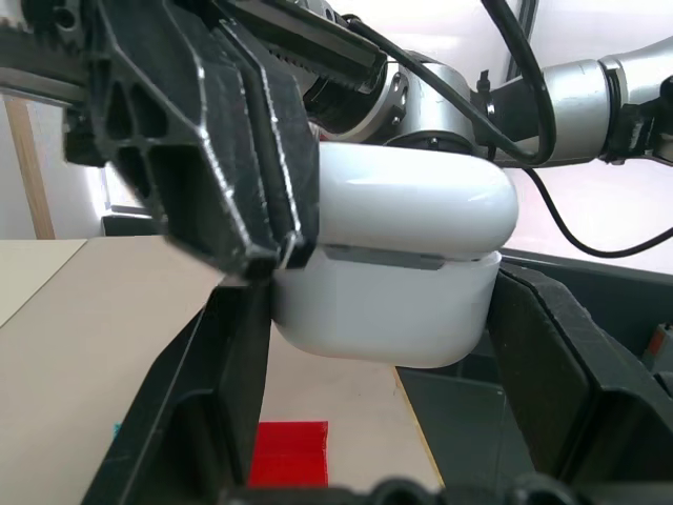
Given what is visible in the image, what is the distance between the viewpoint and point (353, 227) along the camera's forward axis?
0.076m

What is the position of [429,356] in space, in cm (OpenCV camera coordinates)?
(2.0, 2.2, 9.0)

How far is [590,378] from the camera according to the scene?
0.060m

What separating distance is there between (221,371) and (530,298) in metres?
0.056

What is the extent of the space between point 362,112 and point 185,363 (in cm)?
20.3

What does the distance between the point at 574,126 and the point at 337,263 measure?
243mm

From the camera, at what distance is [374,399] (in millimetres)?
354

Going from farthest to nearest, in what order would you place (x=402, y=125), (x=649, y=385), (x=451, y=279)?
(x=402, y=125)
(x=451, y=279)
(x=649, y=385)

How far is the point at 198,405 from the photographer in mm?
61

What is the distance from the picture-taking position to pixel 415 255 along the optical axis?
0.081 m

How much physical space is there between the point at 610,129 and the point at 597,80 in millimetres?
32

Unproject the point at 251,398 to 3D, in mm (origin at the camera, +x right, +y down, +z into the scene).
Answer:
(-16, 27, 77)

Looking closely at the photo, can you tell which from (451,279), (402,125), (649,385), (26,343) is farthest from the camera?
(26,343)

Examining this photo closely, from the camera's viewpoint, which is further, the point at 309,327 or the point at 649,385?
the point at 309,327

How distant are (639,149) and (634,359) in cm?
25.8

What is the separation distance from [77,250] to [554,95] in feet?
2.261

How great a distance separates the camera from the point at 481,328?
3.61 inches

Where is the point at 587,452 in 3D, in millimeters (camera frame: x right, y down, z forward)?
(39, 31, 63)

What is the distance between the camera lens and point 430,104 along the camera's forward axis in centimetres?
23.8

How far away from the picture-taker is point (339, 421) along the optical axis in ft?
1.084

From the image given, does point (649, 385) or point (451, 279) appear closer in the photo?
point (649, 385)

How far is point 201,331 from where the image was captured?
0.070 meters

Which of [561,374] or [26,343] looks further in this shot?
[26,343]
